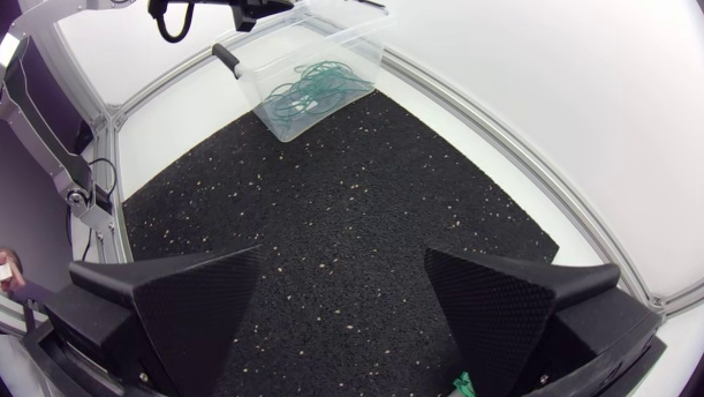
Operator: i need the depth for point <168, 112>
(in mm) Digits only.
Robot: 528
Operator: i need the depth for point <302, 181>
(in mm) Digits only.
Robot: 412
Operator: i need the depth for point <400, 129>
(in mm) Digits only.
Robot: 462
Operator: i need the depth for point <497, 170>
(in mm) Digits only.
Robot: 432
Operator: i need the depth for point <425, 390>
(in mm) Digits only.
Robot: 263
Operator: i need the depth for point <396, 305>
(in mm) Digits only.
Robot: 322
